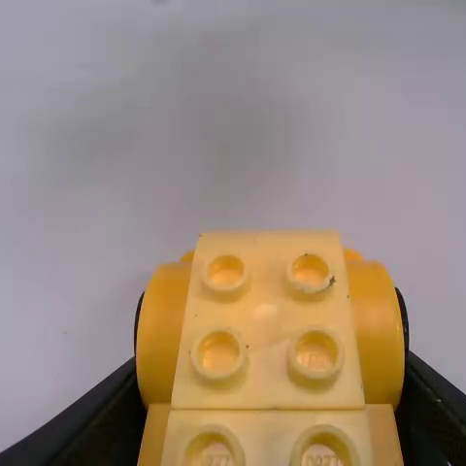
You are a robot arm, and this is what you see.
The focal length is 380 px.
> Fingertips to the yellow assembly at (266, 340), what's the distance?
35mm.
